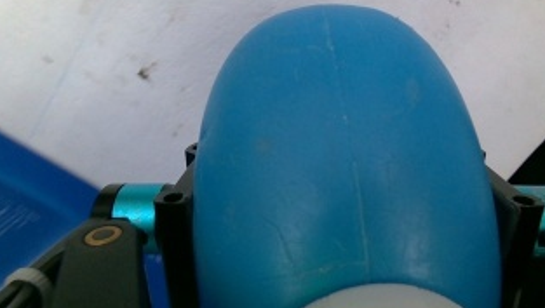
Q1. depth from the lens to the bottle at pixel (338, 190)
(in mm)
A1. Depth: 66 millimeters.

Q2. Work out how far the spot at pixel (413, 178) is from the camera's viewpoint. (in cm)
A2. 7 centimeters.

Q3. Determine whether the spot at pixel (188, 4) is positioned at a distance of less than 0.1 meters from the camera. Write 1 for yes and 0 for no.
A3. 0

